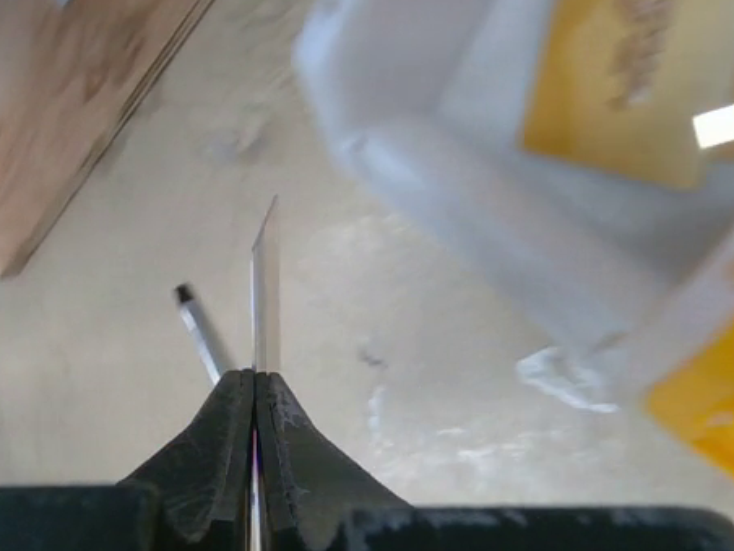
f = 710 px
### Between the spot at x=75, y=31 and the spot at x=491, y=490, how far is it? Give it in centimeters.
28.2 centimetres

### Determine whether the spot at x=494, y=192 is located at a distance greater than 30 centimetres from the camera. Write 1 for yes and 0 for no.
0

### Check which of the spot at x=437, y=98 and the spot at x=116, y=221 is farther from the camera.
The spot at x=116, y=221

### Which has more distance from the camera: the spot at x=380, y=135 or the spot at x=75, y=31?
The spot at x=75, y=31

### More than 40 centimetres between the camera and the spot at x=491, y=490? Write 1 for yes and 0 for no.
0

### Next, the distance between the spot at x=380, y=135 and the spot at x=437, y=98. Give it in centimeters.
3.5 centimetres

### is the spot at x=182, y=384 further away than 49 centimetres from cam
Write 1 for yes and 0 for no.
0

